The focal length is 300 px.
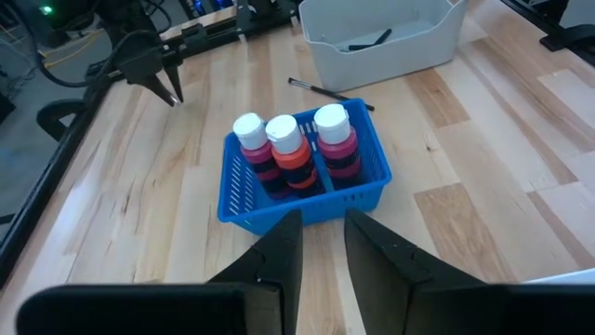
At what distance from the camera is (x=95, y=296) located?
3.4 centimetres

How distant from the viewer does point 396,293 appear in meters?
0.064

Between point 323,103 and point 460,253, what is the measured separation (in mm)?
251

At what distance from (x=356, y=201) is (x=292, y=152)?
71mm

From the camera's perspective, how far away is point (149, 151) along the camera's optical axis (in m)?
0.454

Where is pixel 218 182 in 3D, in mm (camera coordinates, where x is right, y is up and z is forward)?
(-99, -15, 373)

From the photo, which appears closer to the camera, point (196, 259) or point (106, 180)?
point (196, 259)

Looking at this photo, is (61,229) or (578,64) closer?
(578,64)

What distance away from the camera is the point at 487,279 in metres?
0.230

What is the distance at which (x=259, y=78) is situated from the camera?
494 millimetres

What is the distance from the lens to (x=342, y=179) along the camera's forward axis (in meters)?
0.280

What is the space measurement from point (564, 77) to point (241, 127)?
1.165ft

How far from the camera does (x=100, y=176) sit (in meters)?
0.449

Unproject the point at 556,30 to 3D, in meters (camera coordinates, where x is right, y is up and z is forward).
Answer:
(0.319, 0.174, 0.370)

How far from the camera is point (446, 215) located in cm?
27.0

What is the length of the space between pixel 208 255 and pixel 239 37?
0.443 meters

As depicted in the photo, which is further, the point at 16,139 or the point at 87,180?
the point at 16,139

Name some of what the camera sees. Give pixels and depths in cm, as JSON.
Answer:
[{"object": "blue rack", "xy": [307, 201], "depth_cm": 25.0}]
